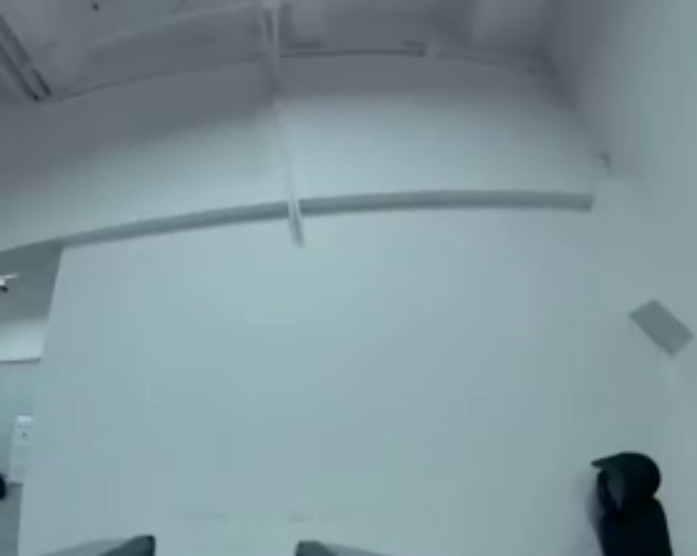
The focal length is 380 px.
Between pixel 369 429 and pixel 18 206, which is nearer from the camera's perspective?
pixel 369 429

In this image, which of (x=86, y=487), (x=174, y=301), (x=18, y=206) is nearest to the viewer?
(x=86, y=487)

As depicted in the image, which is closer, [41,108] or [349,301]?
[349,301]

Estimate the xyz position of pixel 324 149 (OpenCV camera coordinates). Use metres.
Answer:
(-0.083, -0.537, 1.598)

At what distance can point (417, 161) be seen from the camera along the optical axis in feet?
5.210

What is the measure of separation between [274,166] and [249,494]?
1235mm

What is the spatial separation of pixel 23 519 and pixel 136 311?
88.0cm

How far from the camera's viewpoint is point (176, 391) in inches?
42.91

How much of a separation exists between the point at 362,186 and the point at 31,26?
2121 mm

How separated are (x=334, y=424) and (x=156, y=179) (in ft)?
4.050

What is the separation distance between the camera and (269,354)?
1.188 metres

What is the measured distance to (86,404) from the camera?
3.369 feet

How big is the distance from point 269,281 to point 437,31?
177.6 cm

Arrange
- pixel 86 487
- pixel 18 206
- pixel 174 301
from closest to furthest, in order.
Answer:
1. pixel 86 487
2. pixel 174 301
3. pixel 18 206

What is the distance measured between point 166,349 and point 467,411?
1003 mm

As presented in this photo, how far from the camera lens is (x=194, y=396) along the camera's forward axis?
3.572 feet

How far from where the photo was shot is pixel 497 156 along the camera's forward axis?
5.403ft

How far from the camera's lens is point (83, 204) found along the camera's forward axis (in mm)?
1406

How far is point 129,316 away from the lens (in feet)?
3.966

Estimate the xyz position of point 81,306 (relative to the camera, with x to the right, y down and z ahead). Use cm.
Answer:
(-101.4, 7.9, 121.2)

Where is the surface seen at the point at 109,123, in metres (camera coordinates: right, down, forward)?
(-1.176, -0.870, 1.687)

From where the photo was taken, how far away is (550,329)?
1329 millimetres

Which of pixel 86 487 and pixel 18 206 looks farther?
pixel 18 206
